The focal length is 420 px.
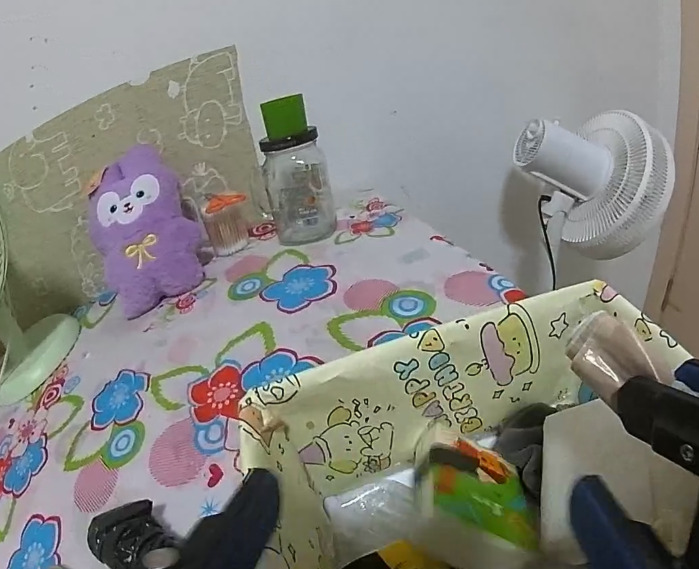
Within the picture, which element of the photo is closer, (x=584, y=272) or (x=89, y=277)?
(x=89, y=277)

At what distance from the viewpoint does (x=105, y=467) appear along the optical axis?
11.07 inches

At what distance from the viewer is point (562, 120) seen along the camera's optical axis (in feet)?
2.47

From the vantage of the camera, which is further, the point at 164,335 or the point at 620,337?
the point at 164,335

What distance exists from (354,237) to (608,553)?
0.48 meters

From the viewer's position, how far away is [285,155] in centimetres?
48.4

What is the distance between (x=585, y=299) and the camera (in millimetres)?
195

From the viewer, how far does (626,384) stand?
0.10 meters

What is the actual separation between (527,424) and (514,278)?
2.511 feet

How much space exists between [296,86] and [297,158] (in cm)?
17.1

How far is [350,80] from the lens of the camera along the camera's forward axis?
598mm

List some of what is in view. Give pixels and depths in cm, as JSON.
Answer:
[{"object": "box", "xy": [391, 376], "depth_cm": 18.1}, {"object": "green pack", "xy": [472, 499], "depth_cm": 14.3}]

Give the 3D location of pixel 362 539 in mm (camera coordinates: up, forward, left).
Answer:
(-129, 187, -3)

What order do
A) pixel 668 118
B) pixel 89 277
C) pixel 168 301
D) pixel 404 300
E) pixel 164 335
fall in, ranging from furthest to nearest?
pixel 668 118
pixel 89 277
pixel 168 301
pixel 164 335
pixel 404 300

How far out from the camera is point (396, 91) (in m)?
0.63

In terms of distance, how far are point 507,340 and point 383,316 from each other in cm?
18.2

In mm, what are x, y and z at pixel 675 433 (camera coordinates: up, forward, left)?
(-34, 75, -79)

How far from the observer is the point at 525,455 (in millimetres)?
182
